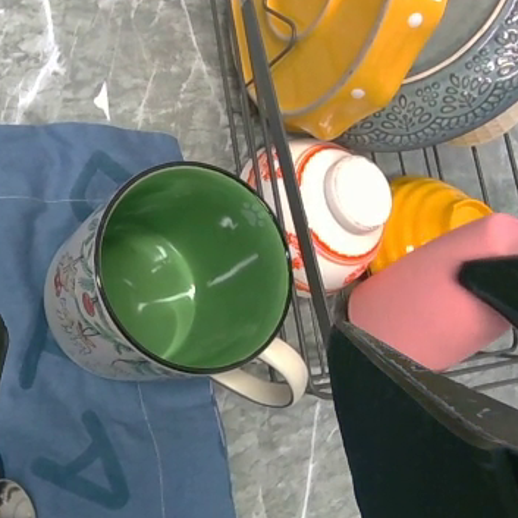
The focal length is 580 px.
Suppose the green-lined mug gets packed so it sits right over the pink cup. In the photo, does the green-lined mug move right or left? Right.
Taking leftward in the camera view as positive, is the sideways position of the pink cup minus that of the gripper negative or positive? Negative.
Which way, right or left, should the robot turn its wrist to bring the green-lined mug to the middle of the picture? Left.
